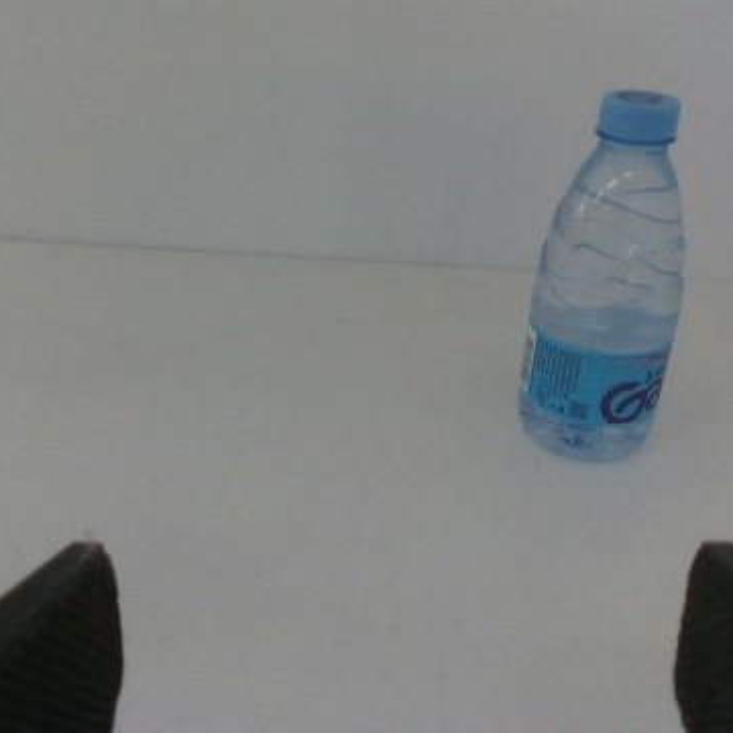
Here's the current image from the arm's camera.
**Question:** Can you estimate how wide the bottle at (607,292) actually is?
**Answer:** Probably around 6.1 centimetres.

